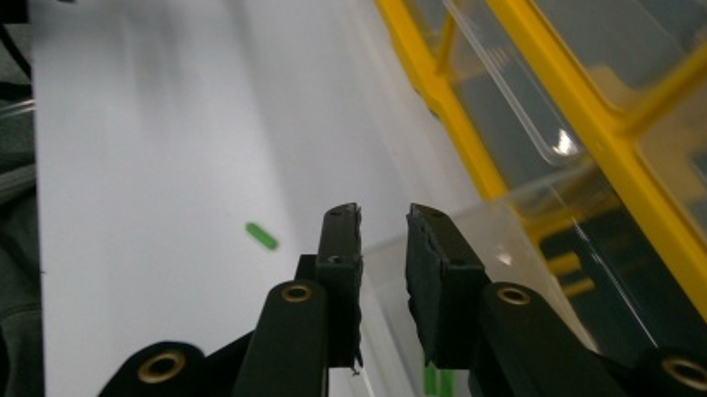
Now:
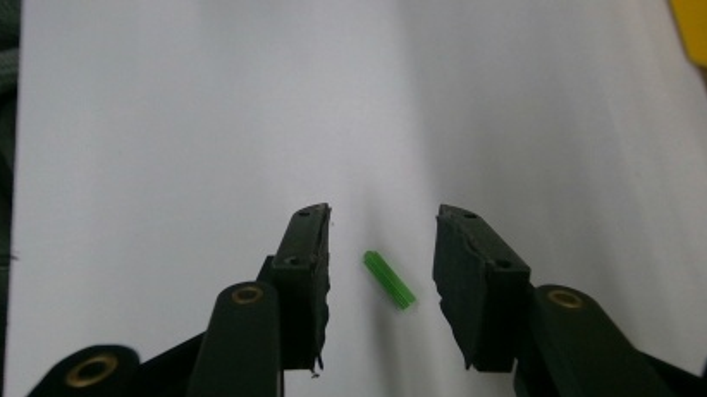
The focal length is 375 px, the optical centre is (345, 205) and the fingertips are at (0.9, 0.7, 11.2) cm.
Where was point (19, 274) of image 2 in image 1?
[48, 281]
